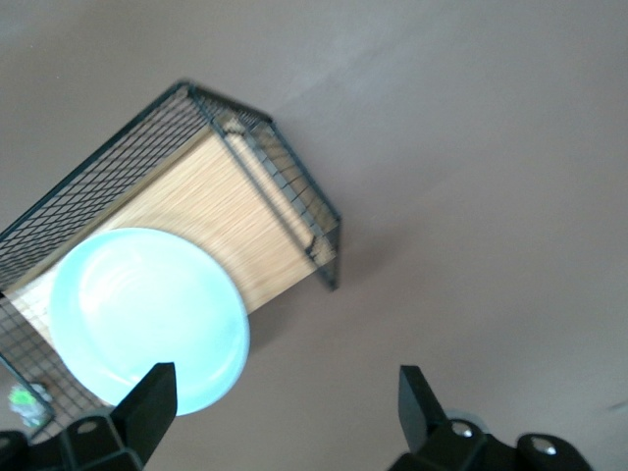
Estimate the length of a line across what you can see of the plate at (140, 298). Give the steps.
Physical size ≈ 18.4 cm
Edges: (49, 304), (248, 334)
Size in pixels = √((248 − 49)² + (334 − 304)²) = 201 px
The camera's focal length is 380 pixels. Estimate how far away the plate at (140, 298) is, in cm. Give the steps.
Depth = focal length × physical size / size in pixels = 380 × 18.4 / 201 = 34.8 cm
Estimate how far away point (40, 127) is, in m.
0.484
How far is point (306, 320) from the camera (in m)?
0.521
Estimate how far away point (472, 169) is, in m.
0.457
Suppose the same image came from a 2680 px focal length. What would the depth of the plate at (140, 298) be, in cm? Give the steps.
Depth = focal length × physical size / size in pixels = 2680 × 18.4 / 201 = 245.3 cm
